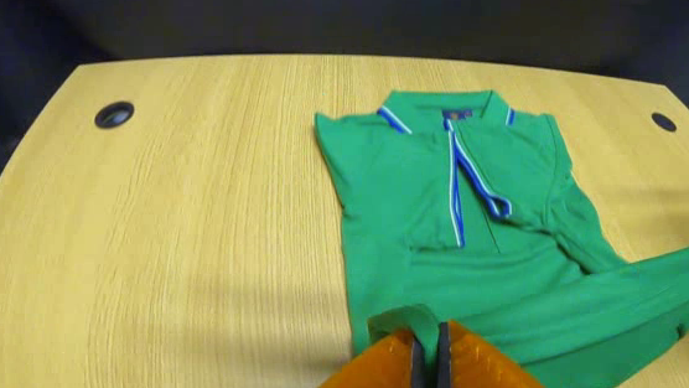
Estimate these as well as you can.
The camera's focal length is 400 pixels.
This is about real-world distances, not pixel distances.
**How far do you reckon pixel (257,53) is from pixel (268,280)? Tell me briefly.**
It comes to 40.8 centimeters.

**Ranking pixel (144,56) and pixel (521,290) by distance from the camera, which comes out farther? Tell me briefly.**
That would be pixel (144,56).

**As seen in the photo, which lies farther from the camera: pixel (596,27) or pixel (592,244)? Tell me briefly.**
Pixel (596,27) is further away.

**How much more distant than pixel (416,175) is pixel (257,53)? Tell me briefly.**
Depth difference is 18.1 centimeters.

